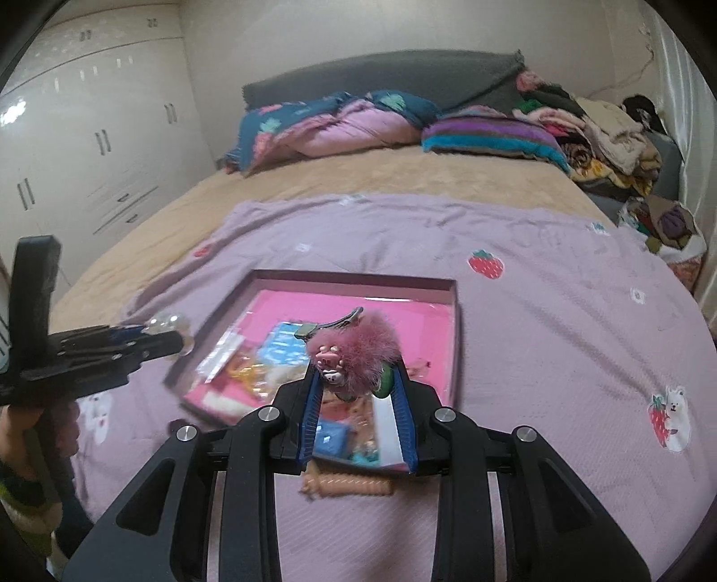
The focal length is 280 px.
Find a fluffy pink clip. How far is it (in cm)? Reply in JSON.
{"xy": [349, 354], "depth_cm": 11.5}
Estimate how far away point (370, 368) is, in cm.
11.3
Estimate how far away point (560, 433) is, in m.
0.18
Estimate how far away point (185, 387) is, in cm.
28.2
